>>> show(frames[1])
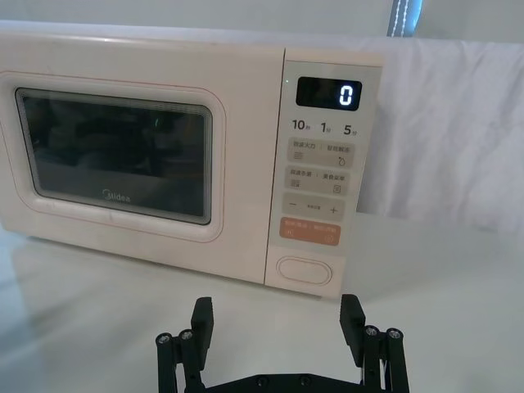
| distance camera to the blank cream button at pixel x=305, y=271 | 13.3 inches |
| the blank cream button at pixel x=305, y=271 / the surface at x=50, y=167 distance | 12.2 inches |
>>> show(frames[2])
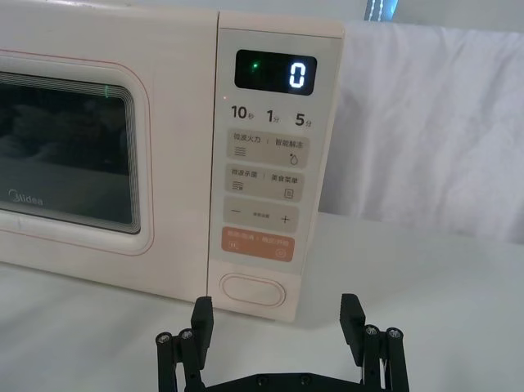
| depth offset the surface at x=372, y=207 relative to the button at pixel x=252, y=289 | 13.3 inches |
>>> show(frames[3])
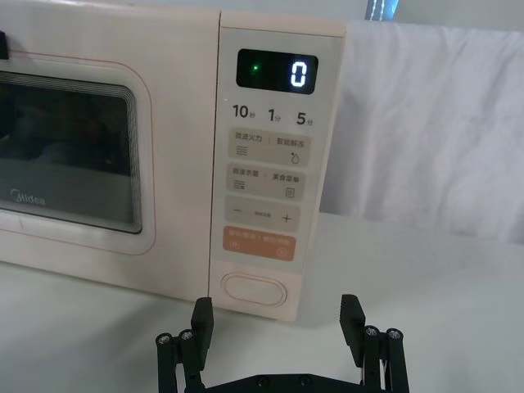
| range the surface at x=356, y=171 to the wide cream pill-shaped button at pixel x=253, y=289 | 15.3 inches |
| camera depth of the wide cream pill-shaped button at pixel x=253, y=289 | 11.1 inches |
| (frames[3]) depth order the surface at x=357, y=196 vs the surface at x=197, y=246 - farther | The surface at x=357, y=196 |
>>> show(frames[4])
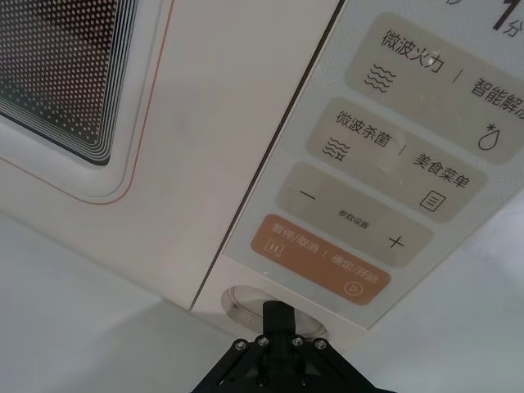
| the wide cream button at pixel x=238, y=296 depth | 6.4 inches |
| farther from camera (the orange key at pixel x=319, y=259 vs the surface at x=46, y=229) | The surface at x=46, y=229 |
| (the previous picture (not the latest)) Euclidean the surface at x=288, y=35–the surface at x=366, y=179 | 17.3 inches |
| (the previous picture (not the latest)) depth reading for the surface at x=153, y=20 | 8.4 inches |
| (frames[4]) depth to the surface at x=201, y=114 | 4.8 inches |
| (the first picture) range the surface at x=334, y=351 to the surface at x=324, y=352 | 0.4 inches |
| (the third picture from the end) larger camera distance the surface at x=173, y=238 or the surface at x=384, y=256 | The surface at x=384, y=256 |
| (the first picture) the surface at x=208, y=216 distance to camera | 13.6 inches |
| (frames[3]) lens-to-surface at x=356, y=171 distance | 23.6 inches |
